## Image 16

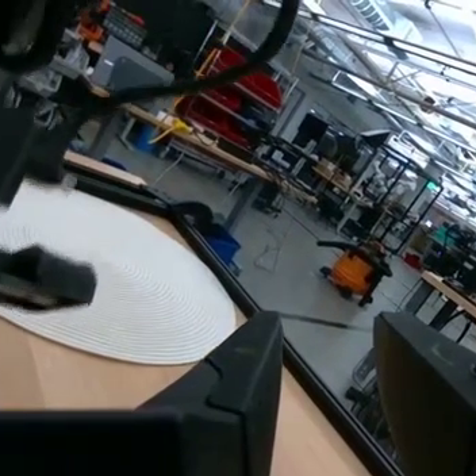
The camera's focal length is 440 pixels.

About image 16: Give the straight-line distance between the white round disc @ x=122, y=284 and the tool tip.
My estimate: 17.3 in.
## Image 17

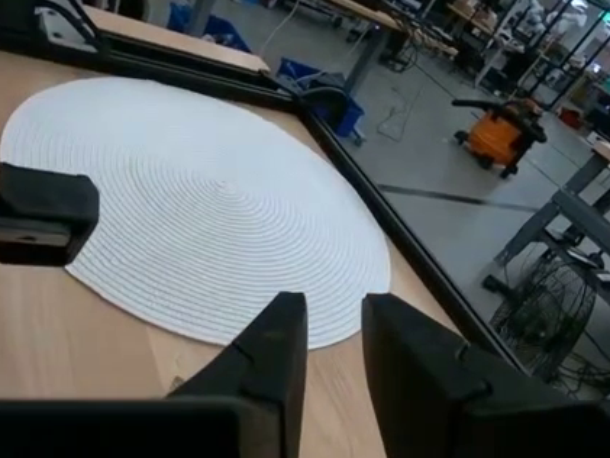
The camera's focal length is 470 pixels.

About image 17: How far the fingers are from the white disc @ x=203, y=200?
12.8 in in a straight line.
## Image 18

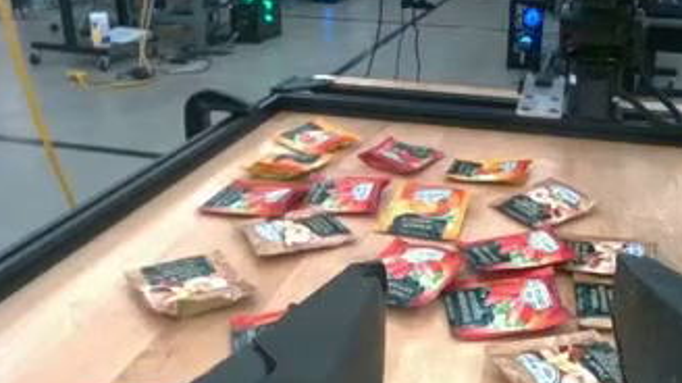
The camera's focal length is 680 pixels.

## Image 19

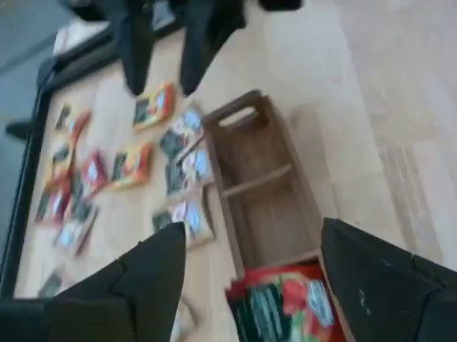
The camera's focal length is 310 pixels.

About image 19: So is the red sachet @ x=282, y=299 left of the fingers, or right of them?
Right.
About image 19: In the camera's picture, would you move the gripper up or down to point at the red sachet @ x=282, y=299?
Looks like down.
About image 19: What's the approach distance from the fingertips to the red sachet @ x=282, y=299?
The red sachet @ x=282, y=299: 3.3 in.
